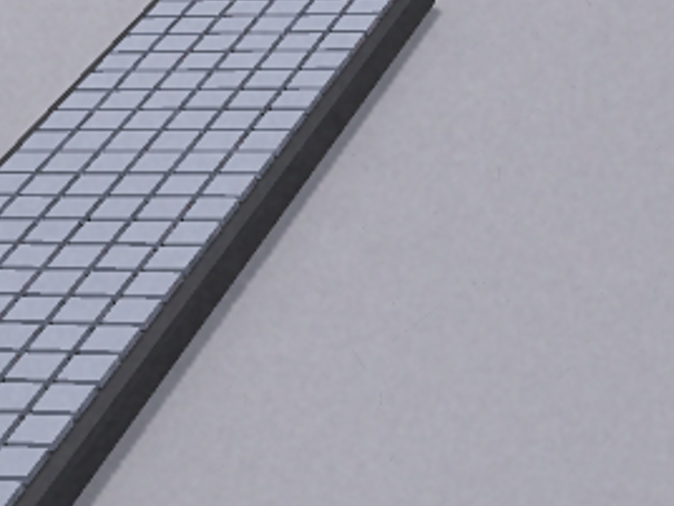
what is distance of the keyboard at [56, 288] to the camera
90.9 centimeters

What's the z-distance of the spot at [38, 497] from the camera?
79.1 centimeters

Which is nearest the camera out of the spot at [64, 112] and the spot at [129, 280]?
The spot at [129, 280]

Depth of the spot at [124, 56] from the viewer?
109.3 centimeters

Tell me the distance from the camera to the spot at [61, 152].
102.1 centimeters

What's the distance to the spot at [3, 174] from the camera position?
100.3 centimeters

How far apart, point to point, are the keyboard at [56, 288] and the spot at [129, 280]?
2.6 centimeters

